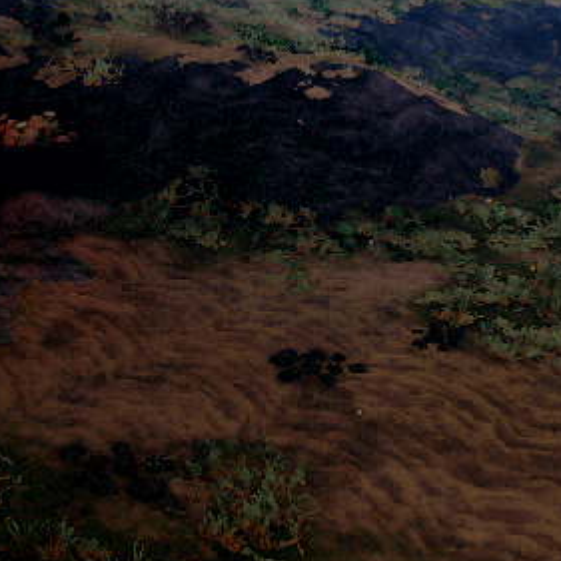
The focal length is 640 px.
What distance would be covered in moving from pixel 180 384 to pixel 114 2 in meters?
12.0

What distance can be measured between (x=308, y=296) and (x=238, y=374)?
2.09 meters

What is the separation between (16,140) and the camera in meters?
8.16

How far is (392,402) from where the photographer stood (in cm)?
560

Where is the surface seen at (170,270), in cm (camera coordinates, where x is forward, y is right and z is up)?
(805, -142, 11)

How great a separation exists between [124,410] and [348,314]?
307cm

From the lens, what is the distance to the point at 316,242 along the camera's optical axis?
926 centimetres

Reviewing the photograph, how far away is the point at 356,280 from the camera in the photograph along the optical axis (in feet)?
27.1

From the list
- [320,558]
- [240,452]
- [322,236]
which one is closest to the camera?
[320,558]

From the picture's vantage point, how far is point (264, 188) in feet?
33.0

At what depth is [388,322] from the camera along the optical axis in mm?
7106

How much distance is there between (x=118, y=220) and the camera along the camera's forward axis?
350 inches

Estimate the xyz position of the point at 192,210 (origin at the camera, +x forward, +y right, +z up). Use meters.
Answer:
(9.54, -1.35, 1.01)

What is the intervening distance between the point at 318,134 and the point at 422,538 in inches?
305

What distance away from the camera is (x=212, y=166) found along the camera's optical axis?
998 cm

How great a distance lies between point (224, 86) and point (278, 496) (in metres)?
8.05

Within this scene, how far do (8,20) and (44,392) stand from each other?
366 inches

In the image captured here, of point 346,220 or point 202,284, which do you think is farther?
point 346,220

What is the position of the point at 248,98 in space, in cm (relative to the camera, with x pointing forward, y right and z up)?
(1076, -61, 288)

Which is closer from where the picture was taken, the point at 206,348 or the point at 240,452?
the point at 240,452

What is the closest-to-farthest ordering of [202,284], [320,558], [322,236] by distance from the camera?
1. [320,558]
2. [202,284]
3. [322,236]

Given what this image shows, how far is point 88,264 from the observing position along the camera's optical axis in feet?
25.6

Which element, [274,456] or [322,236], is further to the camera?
[322,236]
